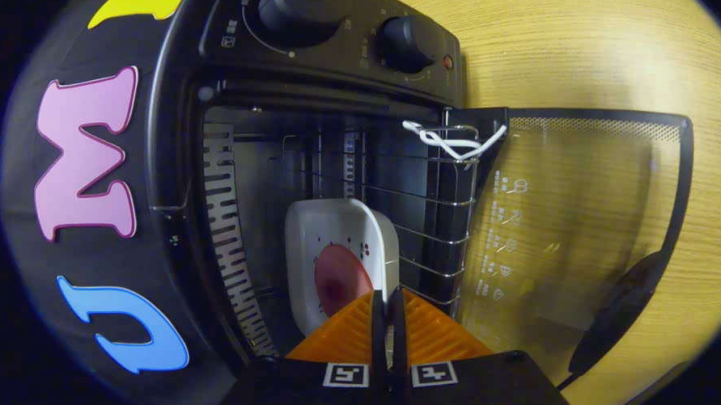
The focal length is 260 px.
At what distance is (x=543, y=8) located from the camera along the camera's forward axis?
0.102 metres

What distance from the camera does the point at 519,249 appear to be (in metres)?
0.148

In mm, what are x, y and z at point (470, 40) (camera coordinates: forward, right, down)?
(158, 86, -150)

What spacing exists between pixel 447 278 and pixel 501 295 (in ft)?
0.164

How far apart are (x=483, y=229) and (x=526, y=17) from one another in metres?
0.196

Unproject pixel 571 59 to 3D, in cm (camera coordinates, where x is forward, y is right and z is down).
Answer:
(10.2, 13.9, -10.7)

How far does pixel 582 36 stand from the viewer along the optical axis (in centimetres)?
8.8

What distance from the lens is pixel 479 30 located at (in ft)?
0.492

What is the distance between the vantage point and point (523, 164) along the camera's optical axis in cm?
14.3

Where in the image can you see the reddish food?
(339, 281)

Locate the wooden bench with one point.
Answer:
(594,31)

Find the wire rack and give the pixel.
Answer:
(432, 208)

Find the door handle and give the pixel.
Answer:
[619, 310]

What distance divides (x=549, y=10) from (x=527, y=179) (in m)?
0.160

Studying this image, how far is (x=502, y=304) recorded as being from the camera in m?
0.156

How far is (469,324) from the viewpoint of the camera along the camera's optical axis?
6.92 inches

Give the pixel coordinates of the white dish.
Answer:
(306,239)

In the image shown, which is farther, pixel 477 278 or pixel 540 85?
pixel 477 278

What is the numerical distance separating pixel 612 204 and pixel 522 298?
9.5 centimetres

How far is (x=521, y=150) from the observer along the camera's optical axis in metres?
0.143

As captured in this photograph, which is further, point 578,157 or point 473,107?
point 473,107

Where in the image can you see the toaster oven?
(319, 95)
